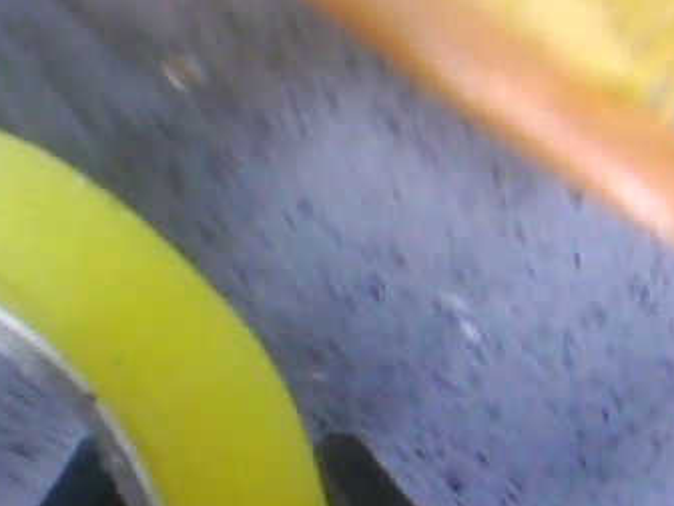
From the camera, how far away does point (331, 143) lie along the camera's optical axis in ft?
0.59

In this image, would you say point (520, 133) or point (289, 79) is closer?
point (520, 133)

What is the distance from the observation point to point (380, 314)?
18.0cm

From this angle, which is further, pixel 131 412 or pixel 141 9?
pixel 141 9

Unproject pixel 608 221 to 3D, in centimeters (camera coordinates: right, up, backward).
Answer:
(4.8, 0.5, -18.5)

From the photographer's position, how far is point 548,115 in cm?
12.1

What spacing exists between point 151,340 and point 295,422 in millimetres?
16

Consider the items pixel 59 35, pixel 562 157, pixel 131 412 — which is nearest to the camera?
pixel 131 412

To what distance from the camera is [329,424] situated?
7.00 inches

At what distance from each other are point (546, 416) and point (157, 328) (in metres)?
0.11

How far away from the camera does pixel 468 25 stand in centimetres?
11.9

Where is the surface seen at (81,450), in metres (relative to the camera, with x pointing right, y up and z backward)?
(-0.027, -0.021, -0.104)

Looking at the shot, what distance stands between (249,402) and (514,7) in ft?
0.20

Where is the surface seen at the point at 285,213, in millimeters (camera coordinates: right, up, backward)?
(-9, 7, -179)

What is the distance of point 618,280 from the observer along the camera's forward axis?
0.18 m

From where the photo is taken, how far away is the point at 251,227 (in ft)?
0.58

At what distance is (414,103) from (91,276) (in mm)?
103

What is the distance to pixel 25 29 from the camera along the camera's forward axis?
176 mm

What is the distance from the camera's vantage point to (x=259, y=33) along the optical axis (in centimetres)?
18.0

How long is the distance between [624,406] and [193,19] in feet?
0.34

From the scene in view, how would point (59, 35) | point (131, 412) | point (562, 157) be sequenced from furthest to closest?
point (59, 35)
point (562, 157)
point (131, 412)

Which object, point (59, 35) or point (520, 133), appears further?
point (59, 35)
